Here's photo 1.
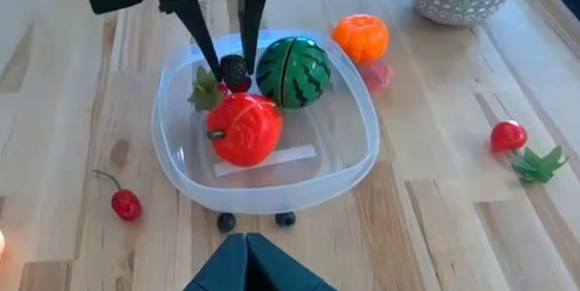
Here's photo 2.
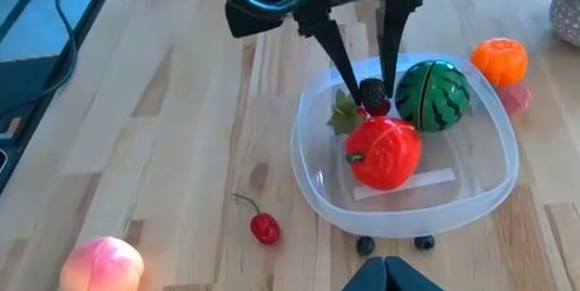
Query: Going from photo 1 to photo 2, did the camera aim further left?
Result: yes
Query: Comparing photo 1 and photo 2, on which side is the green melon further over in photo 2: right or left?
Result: right
